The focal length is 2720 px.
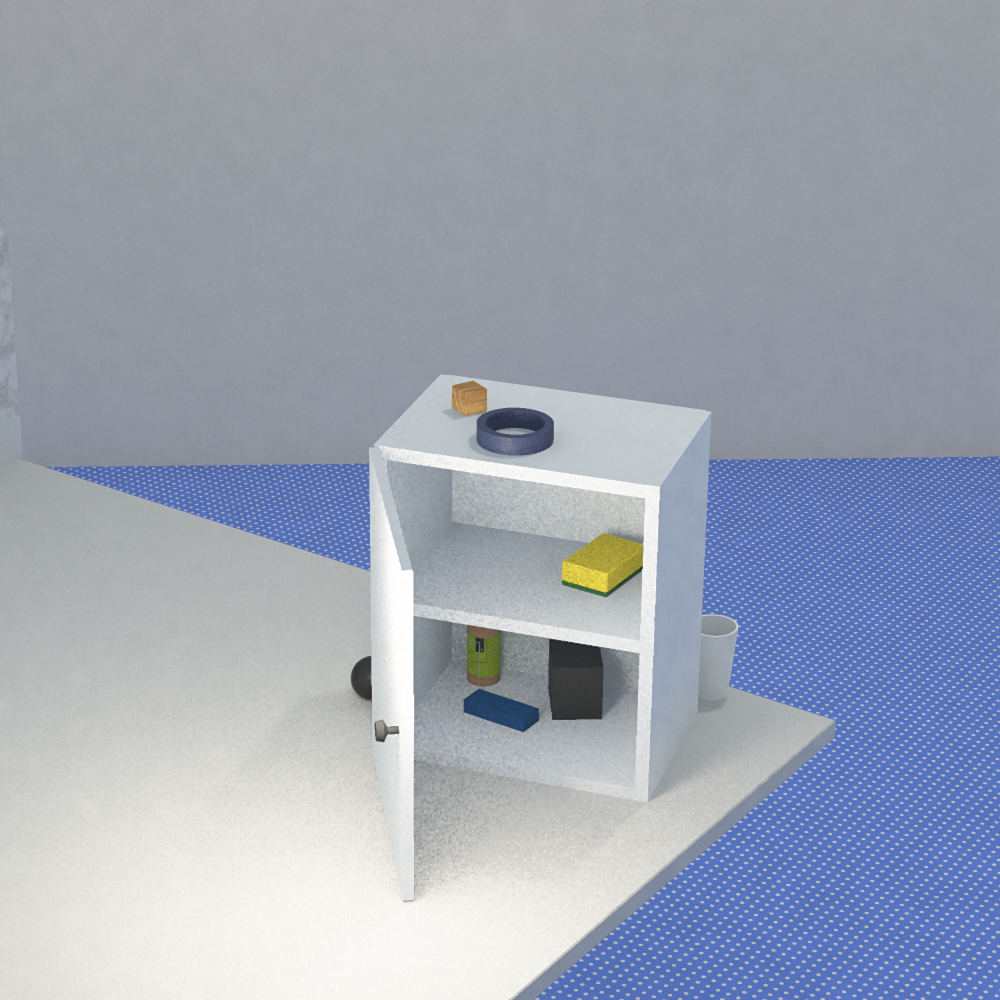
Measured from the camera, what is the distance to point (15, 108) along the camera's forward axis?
5791 mm

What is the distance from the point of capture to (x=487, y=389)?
11.915ft

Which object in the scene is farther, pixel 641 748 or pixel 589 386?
pixel 589 386

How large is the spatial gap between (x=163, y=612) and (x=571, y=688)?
0.688m

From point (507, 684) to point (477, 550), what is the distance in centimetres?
22.2

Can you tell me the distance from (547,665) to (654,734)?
321 mm

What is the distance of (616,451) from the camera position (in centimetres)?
345.0

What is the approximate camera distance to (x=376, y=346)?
606.1 centimetres

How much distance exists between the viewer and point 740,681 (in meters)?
5.263

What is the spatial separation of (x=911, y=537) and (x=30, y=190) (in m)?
2.041

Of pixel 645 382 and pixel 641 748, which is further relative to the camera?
pixel 645 382

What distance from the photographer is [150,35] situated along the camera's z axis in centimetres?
574.0

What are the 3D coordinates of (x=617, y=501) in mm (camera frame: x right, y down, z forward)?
(158, 2, 3667)

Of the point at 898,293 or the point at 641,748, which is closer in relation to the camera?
the point at 641,748

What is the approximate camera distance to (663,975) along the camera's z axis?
172.00 inches

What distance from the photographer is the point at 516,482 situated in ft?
12.157

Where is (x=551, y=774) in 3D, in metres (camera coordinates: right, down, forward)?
(0.068, 0.361, 3.574)
